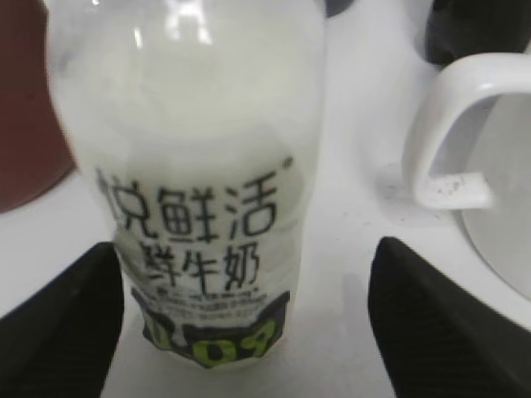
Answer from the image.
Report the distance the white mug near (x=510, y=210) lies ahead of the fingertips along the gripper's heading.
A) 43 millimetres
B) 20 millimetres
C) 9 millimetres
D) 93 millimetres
A) 43 millimetres
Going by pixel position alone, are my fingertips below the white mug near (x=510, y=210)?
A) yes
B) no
A) yes
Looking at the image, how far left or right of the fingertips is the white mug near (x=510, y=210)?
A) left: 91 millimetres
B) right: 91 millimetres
B) right: 91 millimetres
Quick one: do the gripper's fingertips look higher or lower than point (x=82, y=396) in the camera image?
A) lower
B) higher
B) higher
